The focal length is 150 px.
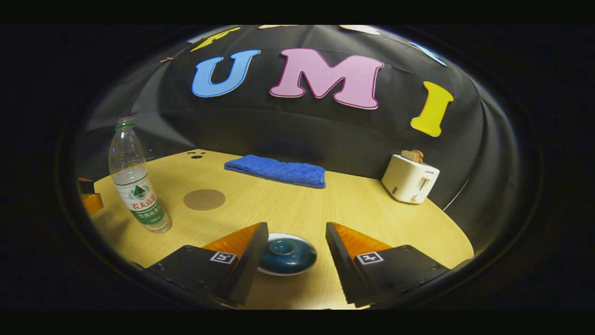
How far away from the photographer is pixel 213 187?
1.060 feet

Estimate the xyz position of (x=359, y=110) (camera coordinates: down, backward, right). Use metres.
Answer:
(-0.244, -0.460, 0.216)

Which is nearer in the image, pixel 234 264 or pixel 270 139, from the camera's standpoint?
pixel 234 264

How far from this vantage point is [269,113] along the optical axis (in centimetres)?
51.4

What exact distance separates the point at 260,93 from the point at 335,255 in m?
0.580

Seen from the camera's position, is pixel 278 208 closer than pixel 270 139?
Yes

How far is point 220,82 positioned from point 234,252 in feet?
2.228

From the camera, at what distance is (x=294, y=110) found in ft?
1.634

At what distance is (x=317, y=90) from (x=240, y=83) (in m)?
0.302

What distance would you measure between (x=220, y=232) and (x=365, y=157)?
0.558 m

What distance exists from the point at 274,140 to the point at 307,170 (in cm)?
19.3

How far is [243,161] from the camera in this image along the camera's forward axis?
1.616ft

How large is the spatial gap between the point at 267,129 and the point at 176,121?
0.577 meters

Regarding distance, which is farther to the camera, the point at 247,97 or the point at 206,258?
the point at 247,97

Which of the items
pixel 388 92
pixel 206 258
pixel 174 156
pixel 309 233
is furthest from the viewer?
pixel 174 156

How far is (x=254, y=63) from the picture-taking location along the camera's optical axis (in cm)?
40.9

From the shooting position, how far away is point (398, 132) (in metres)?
0.467

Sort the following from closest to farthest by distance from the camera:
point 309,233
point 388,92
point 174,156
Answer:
1. point 309,233
2. point 388,92
3. point 174,156

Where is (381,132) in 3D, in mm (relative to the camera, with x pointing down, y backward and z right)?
(-167, -484, 314)

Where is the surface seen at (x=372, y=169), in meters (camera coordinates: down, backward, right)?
(-0.009, -0.578, 0.312)

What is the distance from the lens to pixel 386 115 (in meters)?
0.444

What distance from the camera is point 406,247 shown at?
0.069 m

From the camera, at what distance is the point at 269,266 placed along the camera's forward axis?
11.4cm
